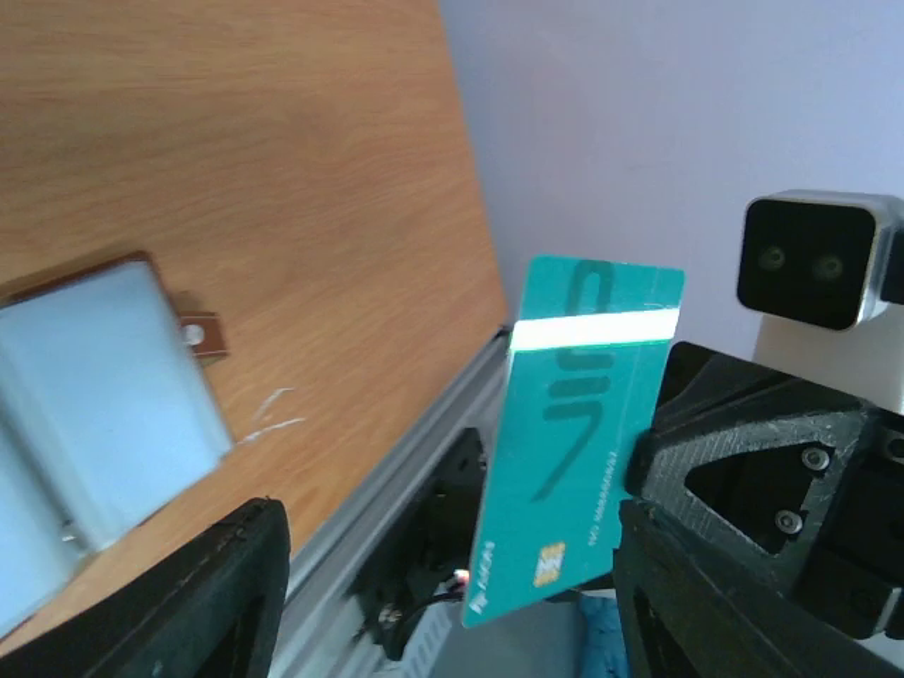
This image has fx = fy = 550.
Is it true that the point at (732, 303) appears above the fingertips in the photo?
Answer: yes
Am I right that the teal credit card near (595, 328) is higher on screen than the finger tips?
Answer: yes
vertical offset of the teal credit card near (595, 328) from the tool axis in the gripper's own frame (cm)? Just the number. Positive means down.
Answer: -2.1
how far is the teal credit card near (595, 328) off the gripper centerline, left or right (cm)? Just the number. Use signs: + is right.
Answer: 3.1
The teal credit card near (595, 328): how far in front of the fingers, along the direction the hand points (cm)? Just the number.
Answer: 3.8
